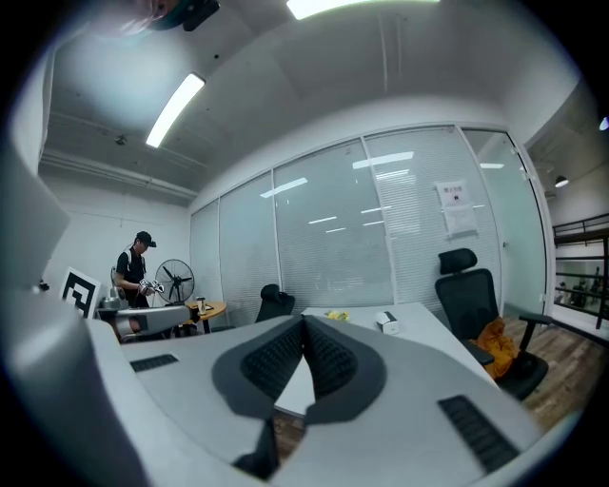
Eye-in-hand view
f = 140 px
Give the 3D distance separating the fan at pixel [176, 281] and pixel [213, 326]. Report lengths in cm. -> 99.3 cm
